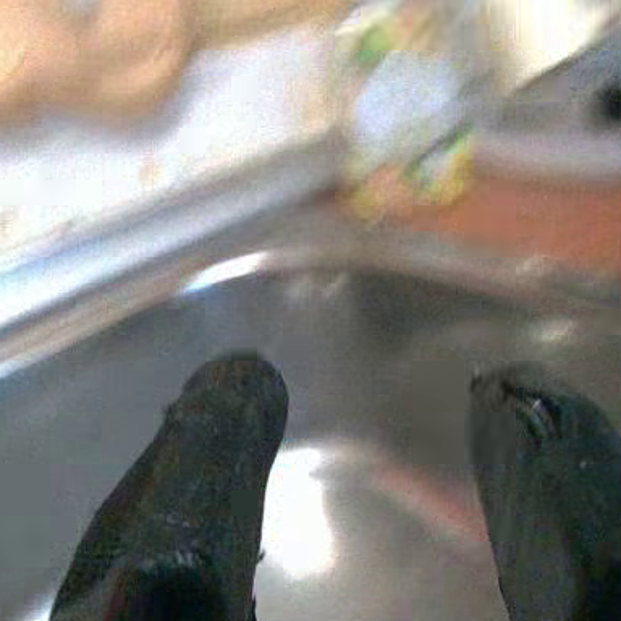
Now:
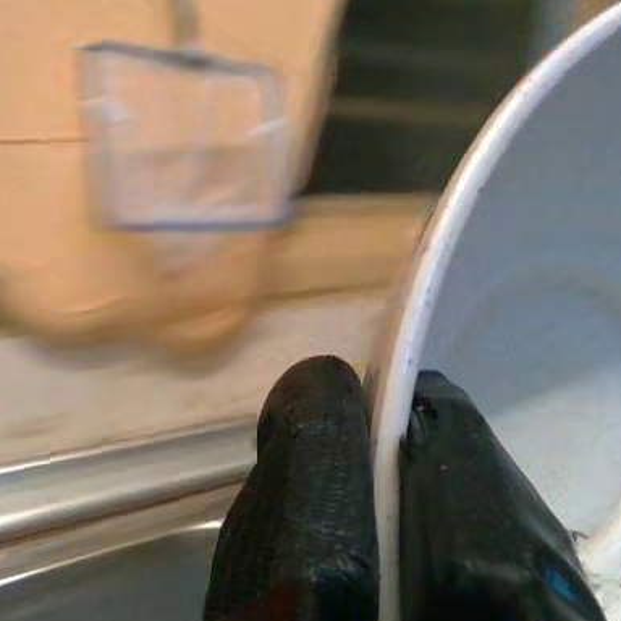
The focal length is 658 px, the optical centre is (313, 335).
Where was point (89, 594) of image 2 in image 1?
[93, 368]
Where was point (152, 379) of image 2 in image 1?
[98, 151]
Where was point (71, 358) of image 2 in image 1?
[0, 140]
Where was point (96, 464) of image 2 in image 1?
[64, 252]
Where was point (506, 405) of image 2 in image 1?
out of view
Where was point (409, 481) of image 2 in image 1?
on the gripper
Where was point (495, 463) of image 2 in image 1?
on the gripper
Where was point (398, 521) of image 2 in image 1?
on the gripper
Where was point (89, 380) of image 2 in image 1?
[28, 163]
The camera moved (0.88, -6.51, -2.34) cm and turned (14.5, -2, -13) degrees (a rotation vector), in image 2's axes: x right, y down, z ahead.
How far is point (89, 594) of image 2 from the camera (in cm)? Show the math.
In image 1: (93, 368)
Lens distortion: small
Corrected for the turn = (93, 368) rotated by (-14.5, 2, 13) degrees = (90, 488)
Disparity in y = 488 - 594 = -106 px
Pixels from centre = 488 - 335 = 153 px
Depth = (focal length * move down - pixels from centre * move ahead) / disparity = (658 * (-6.51) - 153 * (-2.34)) / (-106) = (-4283.58 - (-358.02)) / (-106) = -3925.56 / (-106) = 37.0 cm
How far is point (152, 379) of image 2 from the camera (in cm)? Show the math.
In image 1: (98, 151)
Lens distortion: small
Corrected for the turn = (98, 151) rotated by (-14.5, 2, 13) degrees = (158, 283)
Disparity in y = 283 - 379 = -96 px
Pixels from centre = 283 - 335 = -52 px
Depth = (focal length * move down - pixels from centre * move ahead) / disparity = (658 * (-6.51) - (-52) * (-2.34)) / (-96) = (-4283.58 - 121.68) / (-96) = -4405.26 / (-96) = 45.9 cm
